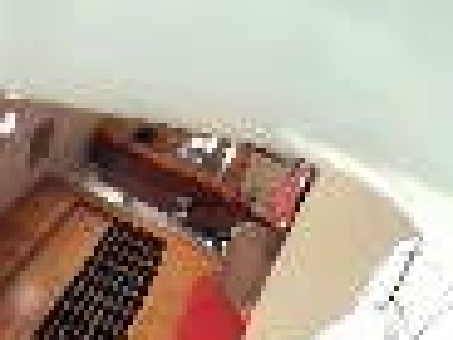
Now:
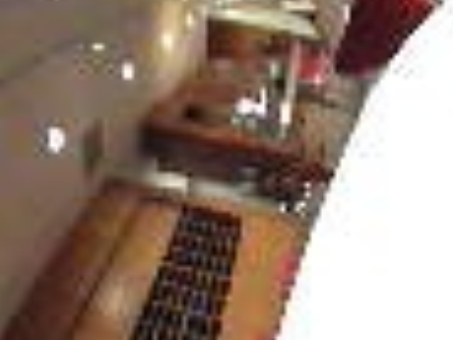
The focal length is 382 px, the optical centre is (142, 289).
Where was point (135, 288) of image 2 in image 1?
[50, 287]
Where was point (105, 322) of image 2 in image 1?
[14, 314]
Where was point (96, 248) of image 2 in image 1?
[20, 241]
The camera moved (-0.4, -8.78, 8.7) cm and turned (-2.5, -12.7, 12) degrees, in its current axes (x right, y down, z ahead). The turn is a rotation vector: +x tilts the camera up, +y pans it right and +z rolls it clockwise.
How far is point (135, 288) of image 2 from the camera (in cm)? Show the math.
Match in image 1: (50, 287)
Lens distortion: small
With the camera's turn undone = (50, 287) rotated by (2.5, 12.7, -12) degrees = (136, 281)
Shift in y = 281 − 288 = -7 px, too small to triangulate
Depth by eye ≈ 420.2 cm
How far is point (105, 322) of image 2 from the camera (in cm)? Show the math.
Match in image 1: (14, 314)
Lens distortion: small
With the camera's turn undone = (14, 314) rotated by (2.5, 12.7, -12) degrees = (108, 313)
Shift in y = 313 − 322 = -9 px, too small to triangulate
Depth by eye ≈ 395.4 cm
